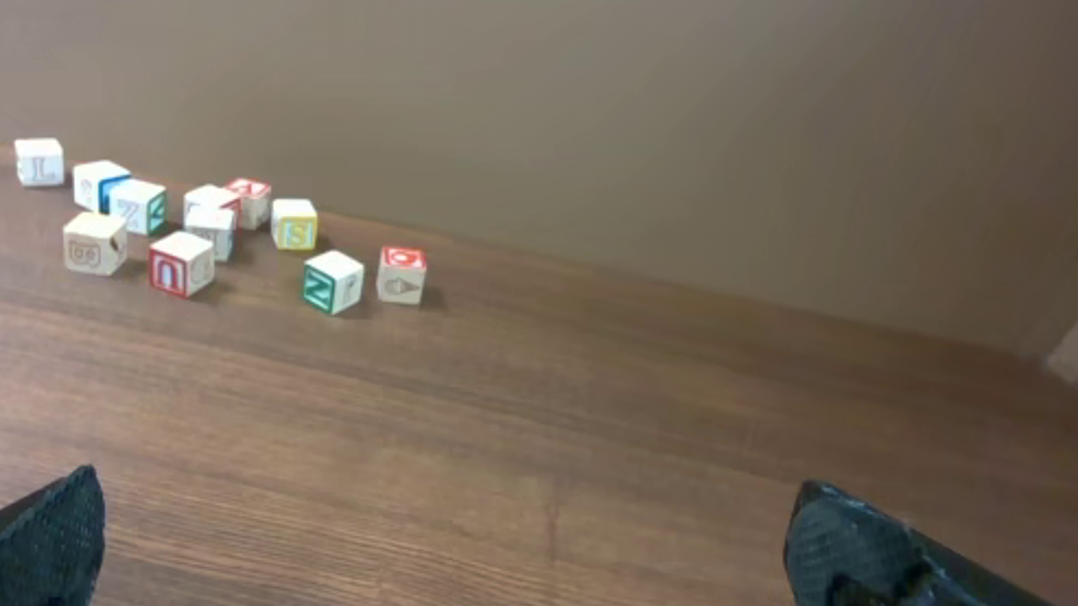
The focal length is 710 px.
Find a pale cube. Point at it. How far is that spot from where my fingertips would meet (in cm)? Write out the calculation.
Where the fingertips would meet: pixel (444, 514), depth: about 9.5 cm
Pale cube: pixel (182, 254), depth: about 45.2 cm
Forward = object depth - fingertip depth = 45.2 - 9.5 = 35.7 cm
Right of the fingertips: about -16.8 cm
Down from the fingertips: about -3.4 cm
Total distance = sqrt(forward^2 + right^2 + down^2) = sqrt(35.7^2 + (-16.8)^2 + (-3.4)^2) = 39.6 cm
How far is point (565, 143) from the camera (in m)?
0.591
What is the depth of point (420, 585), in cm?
29.8
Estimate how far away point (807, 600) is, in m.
0.090
